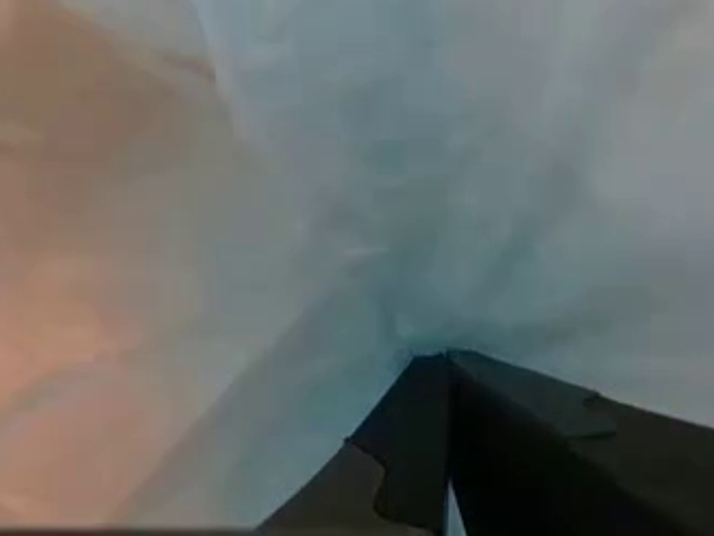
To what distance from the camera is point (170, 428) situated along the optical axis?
0.422 feet

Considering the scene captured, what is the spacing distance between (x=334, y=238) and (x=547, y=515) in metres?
0.067

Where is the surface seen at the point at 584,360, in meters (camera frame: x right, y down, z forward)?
(0.042, 0.017, 0.128)

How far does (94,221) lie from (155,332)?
23mm

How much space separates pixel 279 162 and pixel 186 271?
2.7 centimetres

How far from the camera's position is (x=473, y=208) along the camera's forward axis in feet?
0.404

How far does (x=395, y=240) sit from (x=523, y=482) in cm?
6.0

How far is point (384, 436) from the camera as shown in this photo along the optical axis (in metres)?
0.075

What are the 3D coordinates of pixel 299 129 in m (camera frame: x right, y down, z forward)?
(-0.010, -0.023, 0.120)

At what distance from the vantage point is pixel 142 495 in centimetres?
13.0

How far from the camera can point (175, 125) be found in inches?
4.87

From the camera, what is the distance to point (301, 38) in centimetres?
11.5

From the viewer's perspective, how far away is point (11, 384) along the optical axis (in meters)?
0.135

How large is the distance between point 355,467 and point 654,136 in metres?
0.083

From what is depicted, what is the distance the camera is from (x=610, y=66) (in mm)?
116

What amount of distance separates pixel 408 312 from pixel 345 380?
17 millimetres

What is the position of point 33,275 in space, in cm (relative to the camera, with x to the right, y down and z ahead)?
(-6.0, 0.1, 13.1)

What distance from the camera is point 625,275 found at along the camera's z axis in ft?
0.401
